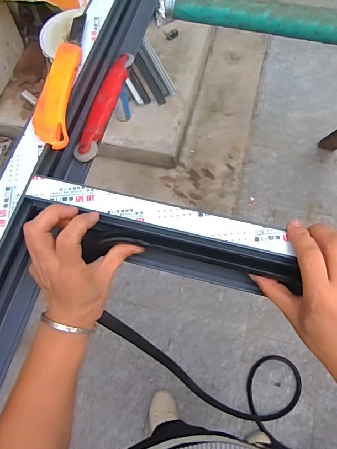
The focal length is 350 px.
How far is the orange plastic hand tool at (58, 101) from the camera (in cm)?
41.1
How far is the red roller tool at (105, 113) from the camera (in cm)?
49.7
